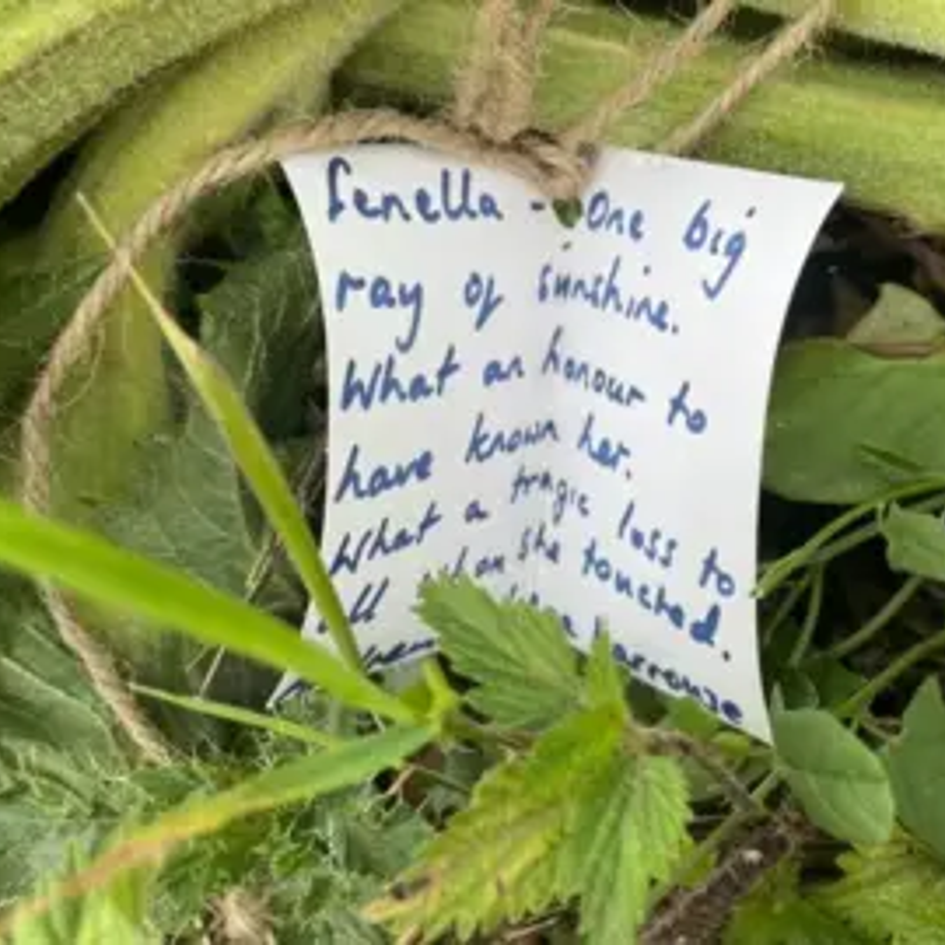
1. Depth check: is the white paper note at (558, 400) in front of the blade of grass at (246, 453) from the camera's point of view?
No.
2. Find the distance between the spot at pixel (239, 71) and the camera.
50.1 centimetres.
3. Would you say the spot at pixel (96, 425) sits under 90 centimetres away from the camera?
Yes.
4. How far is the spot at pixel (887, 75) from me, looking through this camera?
52.0 centimetres.
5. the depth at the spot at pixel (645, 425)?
50.8 centimetres.
